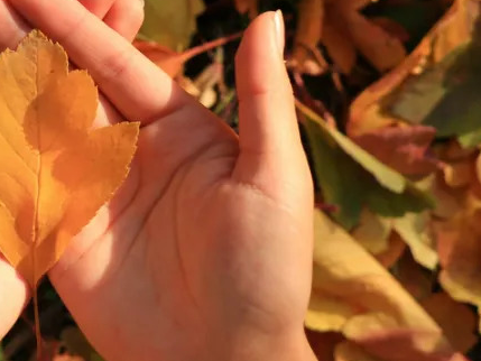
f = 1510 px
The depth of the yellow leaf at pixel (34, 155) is 55.7 cm.
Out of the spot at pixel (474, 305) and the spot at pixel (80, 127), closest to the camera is the spot at pixel (80, 127).
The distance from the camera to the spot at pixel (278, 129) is 56.5 cm.
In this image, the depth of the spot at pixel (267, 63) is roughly 56.6 cm.
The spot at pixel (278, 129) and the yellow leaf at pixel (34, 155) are 9.2 cm apart.
